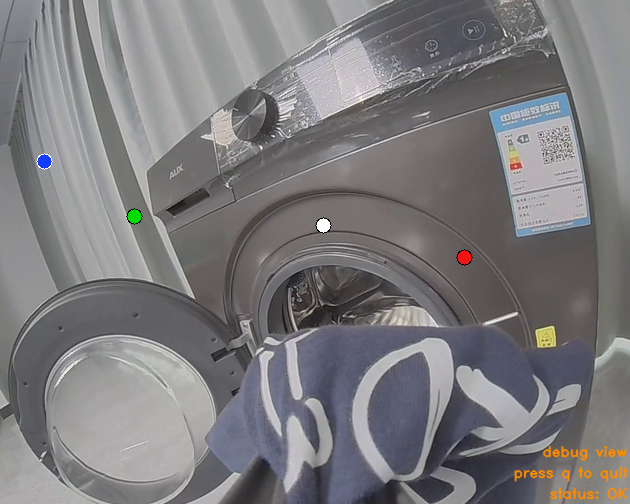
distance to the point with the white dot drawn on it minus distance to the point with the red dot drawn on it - 0.077 m.
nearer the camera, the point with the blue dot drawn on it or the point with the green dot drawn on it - The point with the green dot drawn on it.
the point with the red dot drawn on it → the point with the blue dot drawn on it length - 2.770 m.
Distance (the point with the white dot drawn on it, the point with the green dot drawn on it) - 1.300 m.
